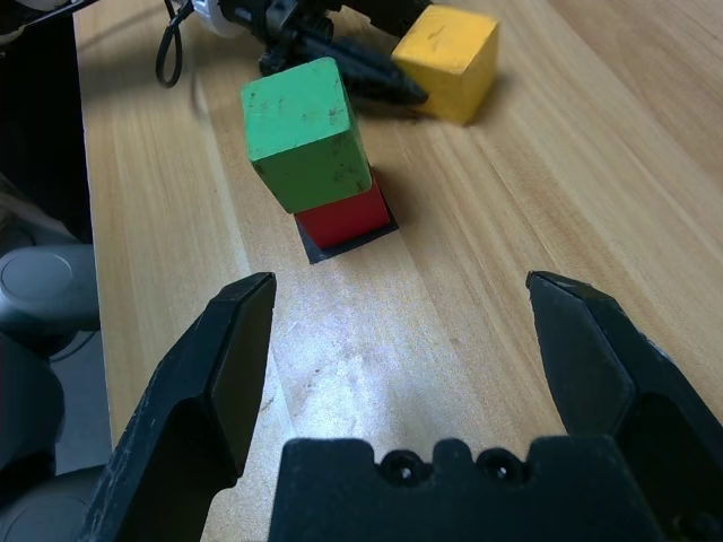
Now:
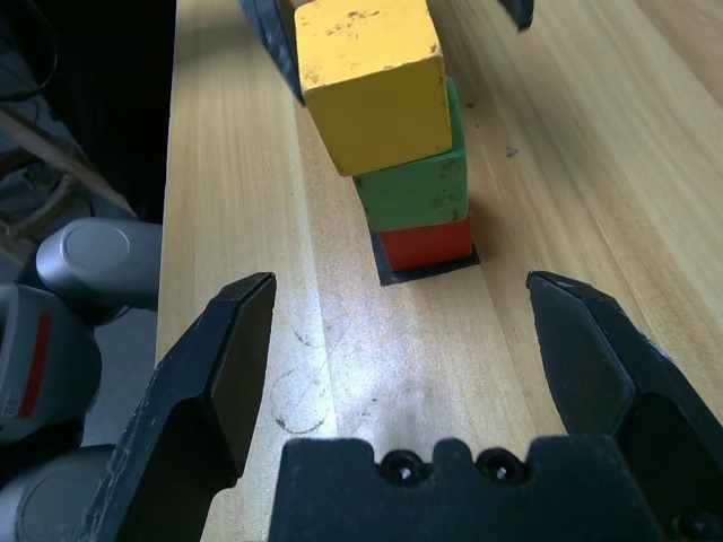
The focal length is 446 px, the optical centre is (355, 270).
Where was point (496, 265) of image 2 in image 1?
[414, 229]
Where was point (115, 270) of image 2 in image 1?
[61, 296]
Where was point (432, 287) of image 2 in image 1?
[357, 257]
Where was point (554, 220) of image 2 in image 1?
[460, 178]
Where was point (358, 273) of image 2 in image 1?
[288, 256]
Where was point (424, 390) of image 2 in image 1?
[361, 353]
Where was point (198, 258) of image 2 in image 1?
[133, 267]
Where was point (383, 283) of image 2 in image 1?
[312, 262]
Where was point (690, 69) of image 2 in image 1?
[565, 20]
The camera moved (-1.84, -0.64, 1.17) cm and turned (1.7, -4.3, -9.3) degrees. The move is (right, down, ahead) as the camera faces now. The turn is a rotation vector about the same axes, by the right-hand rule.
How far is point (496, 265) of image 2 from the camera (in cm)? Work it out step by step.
In image 1: (414, 229)
Lens distortion: small
Corrected for the turn = (414, 229) rotated by (-1.7, 4.3, 9.3) degrees = (453, 255)
Disparity in x = 453 - 496 = -43 px
Pixels from centre = 453 - 355 = 98 px
Depth = (focal length * move right - pixels from centre * move ahead) / disparity = (446 * (-1.84) - 98 * 1.17) / (-43) = (-820.64 - 114.66) / (-43) = -935.3 / (-43) = 21.8 cm
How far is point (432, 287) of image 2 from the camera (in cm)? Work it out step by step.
In image 1: (357, 257)
Lens distortion: small
Corrected for the turn = (357, 257) rotated by (-1.7, 4.3, 9.3) degrees = (391, 273)
Disparity in x = 391 - 432 = -41 px
Pixels from centre = 391 - 355 = 36 px
Depth = (focal length * move right - pixels from centre * move ahead) / disparity = (446 * (-1.84) - 36 * 1.17) / (-41) = (-820.64 - 42.12) / (-41) = -862.76 / (-41) = 21.0 cm
